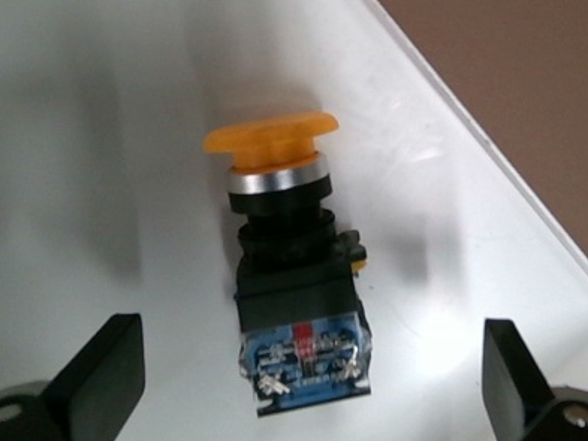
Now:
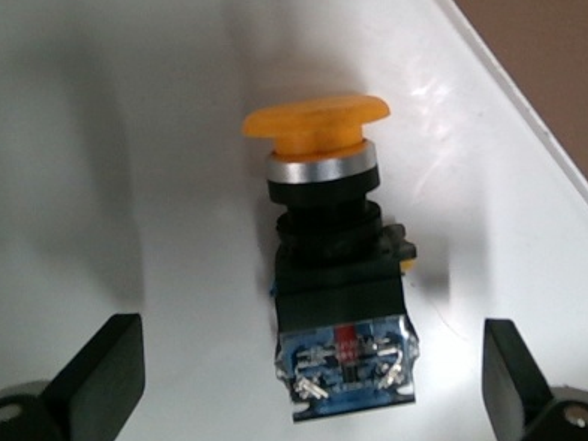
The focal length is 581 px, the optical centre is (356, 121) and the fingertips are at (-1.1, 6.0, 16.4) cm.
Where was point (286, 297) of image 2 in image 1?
[247, 300]
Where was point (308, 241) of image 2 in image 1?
[266, 247]
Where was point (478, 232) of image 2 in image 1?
[427, 235]
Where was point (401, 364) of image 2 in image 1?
[357, 358]
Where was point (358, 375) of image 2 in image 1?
[316, 370]
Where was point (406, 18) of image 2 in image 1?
[355, 40]
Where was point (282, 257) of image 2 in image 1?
[243, 263]
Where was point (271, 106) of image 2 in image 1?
[231, 124]
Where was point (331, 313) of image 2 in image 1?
[289, 312]
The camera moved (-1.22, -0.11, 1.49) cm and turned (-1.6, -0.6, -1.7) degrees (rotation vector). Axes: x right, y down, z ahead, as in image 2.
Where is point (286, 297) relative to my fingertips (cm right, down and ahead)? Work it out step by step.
In image 1: (247, 300)
Lens distortion: small
With the camera's turn undone = (247, 300) rotated by (1.6, 0.6, 1.7) degrees = (249, 279)
Shift in x = 249 - 286 = -37 px
Pixels from centre = 249 - 356 = -107 px
Depth = (focal length × move right - pixels from centre × move ahead) / shift = (581 × (-1.22) - (-107) × 1.49) / (-37) = (-708.82 - (-159.43)) / (-37) = -549.39 / (-37) = 14.8 cm
Right of the camera = (x - centre x) × depth / focal length = (286 - 356) × 14.8 / 581 = -1.8 cm
Down from the camera = (y - centre y) × depth / focal length = (297 - 121) × 14.8 / 581 = 4.5 cm
Offset = (right, down, depth) - fingertips = (-1.8, 4.5, 14.8) - (-1.1, 6.0, 16.4) = (-0.7, -1.5, -1.6) cm
Between the fingers? maybe
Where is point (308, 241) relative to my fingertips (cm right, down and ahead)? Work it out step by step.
In image 1: (266, 247)
Lens distortion: small
With the camera's turn undone = (266, 247) rotated by (1.6, 0.6, 1.7) degrees = (269, 227)
Shift in x = 269 - 308 = -39 px
Pixels from centre = 269 - 356 = -87 px
Depth = (focal length × move right - pixels from centre × move ahead) / shift = (581 × (-1.22) - (-87) × 1.49) / (-39) = (-708.82 - (-129.63)) / (-39) = -579.19 / (-39) = 14.9 cm
Right of the camera = (x - centre x) × depth / focal length = (308 - 356) × 14.9 / 581 = -1.2 cm
Down from the camera = (y - centre y) × depth / focal length = (241 - 121) × 14.9 / 581 = 3.1 cm
Offset = (right, down, depth) - fingertips = (-1.2, 3.1, 14.9) - (-1.1, 6.0, 16.4) = (-0.1, -2.9, -1.5) cm
Between the fingers? no
